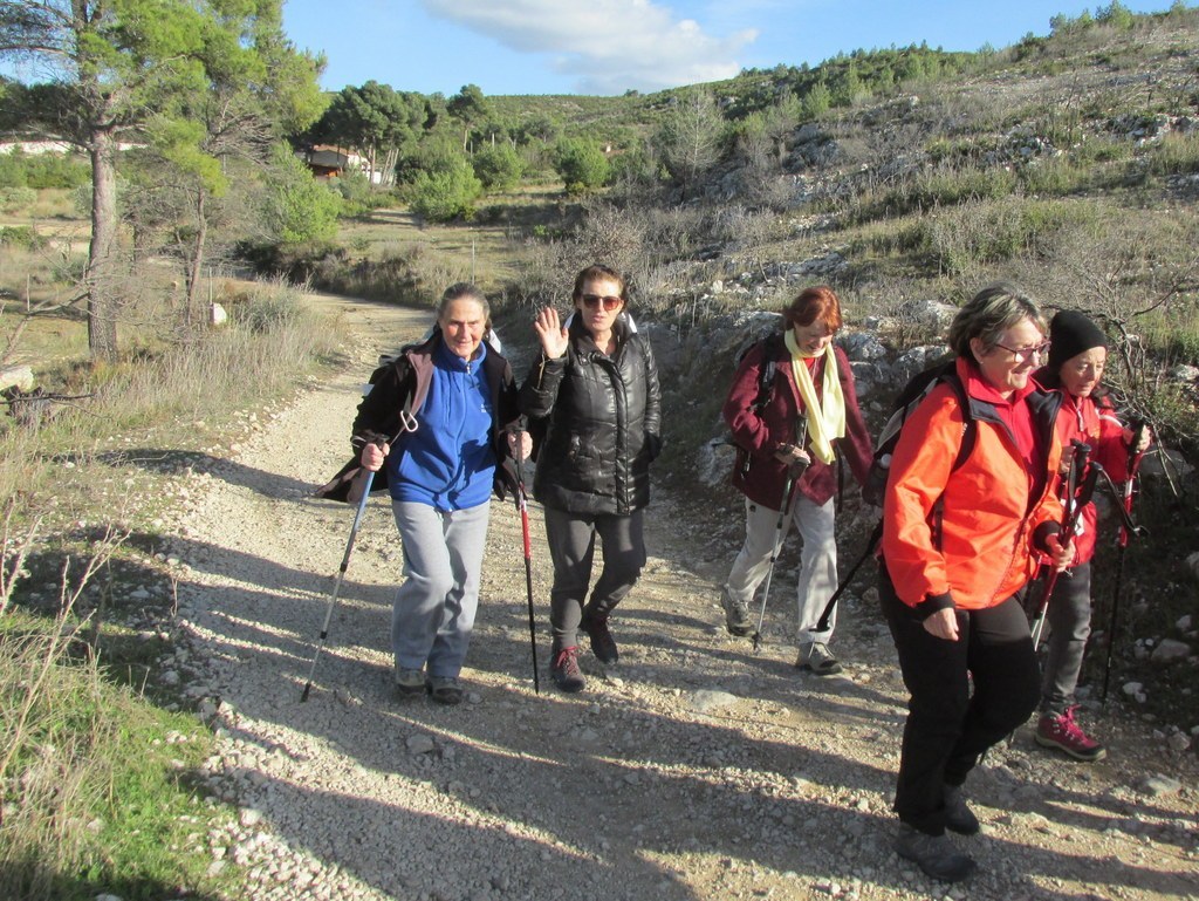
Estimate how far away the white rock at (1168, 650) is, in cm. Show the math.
Edges: (1153, 649), (1190, 653)
True span ≈ 17.6 cm
Span in the image = √((1190 − 1153)² + (653 − 649)²) = 37 px
Focal length ≈ 850 px
Depth = focal length × true span ÷ span in the image = 850 × 17.6 ÷ 37 = 404.3 cm
